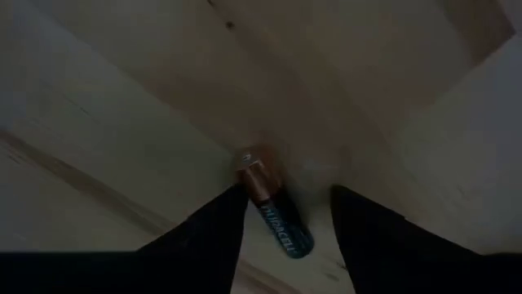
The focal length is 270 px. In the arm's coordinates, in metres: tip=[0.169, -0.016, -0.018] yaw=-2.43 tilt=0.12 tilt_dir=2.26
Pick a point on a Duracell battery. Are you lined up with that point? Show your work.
Duracell battery: at (259, 175)
Spot straight below the gripper: (288, 193)
Gap right in the picture: about -0.012 m
Gap up in the picture: about 0.015 m
Picture right, in the arm's axes = (cos(yaw), sin(yaw)) = (cos(-2.43), sin(-2.43)) = (-0.757, -0.653)
Picture up, in the arm's axes = (-sin(yaw), cos(yaw)) = (0.653, -0.757)
Move = gap right * picture right + gap up * picture up = -0.012 * (-0.757, -0.653) + 0.015 * (0.653, -0.757) = (0.019, -0.004) m
Goal = tip + move = (0.169, -0.016) + (0.019, -0.004) = (0.188, -0.020) m
Distance to move = sqrt(0.019^2 + (-0.004)^2) = 0.019 m
Lined up (within 0.02 m)? 0.019 < 0.02, so yes
